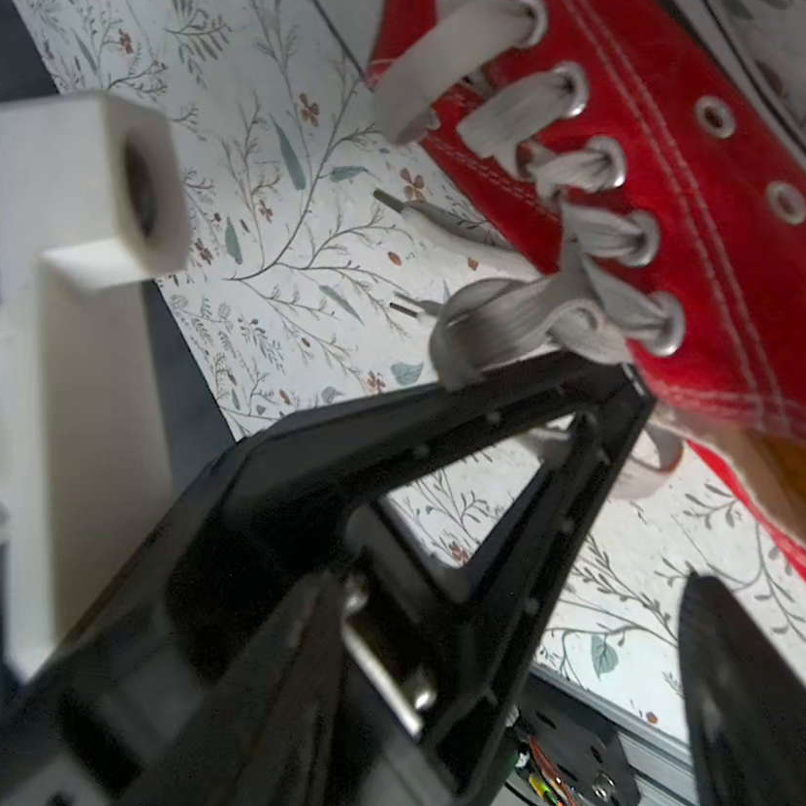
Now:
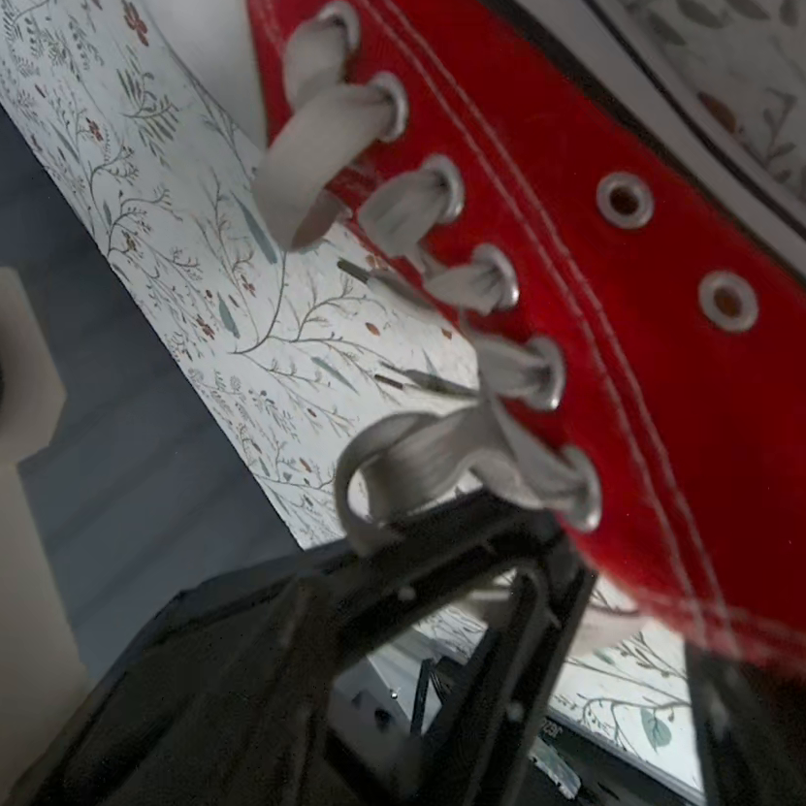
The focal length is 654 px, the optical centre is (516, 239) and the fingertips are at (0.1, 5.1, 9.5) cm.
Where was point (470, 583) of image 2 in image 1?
[540, 419]
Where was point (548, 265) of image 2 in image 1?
[656, 153]
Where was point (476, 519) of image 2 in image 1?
[552, 369]
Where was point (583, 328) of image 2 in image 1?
[680, 202]
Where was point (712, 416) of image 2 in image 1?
[770, 286]
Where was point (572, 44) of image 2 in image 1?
out of view
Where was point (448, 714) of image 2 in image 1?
[500, 534]
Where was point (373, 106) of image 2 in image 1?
[516, 17]
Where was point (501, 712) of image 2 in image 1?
[556, 526]
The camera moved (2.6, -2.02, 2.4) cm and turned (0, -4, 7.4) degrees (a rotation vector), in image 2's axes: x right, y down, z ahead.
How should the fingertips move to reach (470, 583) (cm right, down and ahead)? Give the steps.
In image 1: (540, 419)
Lens distortion: small
Corrected for the turn = (540, 419) rotated by (0, 4, -7.4) degrees = (609, 413)
Parallax in y = 413 − 583 = -170 px
Pixels from centre = 413 − 239 = 174 px
Depth = (focal length × move down − pixels from centre × move ahead) / parallax = (654 × (-2.02) − 174 × 2.4) / (-170) = (-1321.08 − 417.6) / (-170) = -1738.68 / (-170) = 10.2 cm
Right of the camera ≈ -0.7 cm
Down from the camera ≈ 5.0 cm
From the fingertips = (right, down, depth) − fingertips = (-0.7, 5.0, 10.2) − (0.1, 5.1, 9.5) = (-0.8, -0.1, 0.7) cm
Between the fingers? maybe
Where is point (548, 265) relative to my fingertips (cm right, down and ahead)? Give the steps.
In image 1: (656, 153)
Lens distortion: small
Corrected for the turn = (656, 153) rotated by (0, 4, -7.4) degrees = (692, 131)
Parallax in x = 692 − 548 = 144 px
Pixels from centre = 692 − 516 = 176 px
Depth = (focal length × move right − pixels from centre × move ahead) / parallax = (654 × 2.6 − 176 × 2.4) / 144 = (1700.4 − 422.4) / 144 = 1278 / 144 = 8.9 cm
Right of the camera = (x − centre x) × depth / focal length = (548 − 516) × 8.9 / 654 = 0.4 cm
Down from the camera = (y − centre y) × depth / focal length = (265 − 239) × 8.9 / 654 = 0.4 cm
From the fingertips = (right, down, depth) − fingertips = (0.4, 0.4, 8.9) − (0.1, 5.1, 9.5) = (0.3, -4.7, -0.6) cm
Between the fingers? no
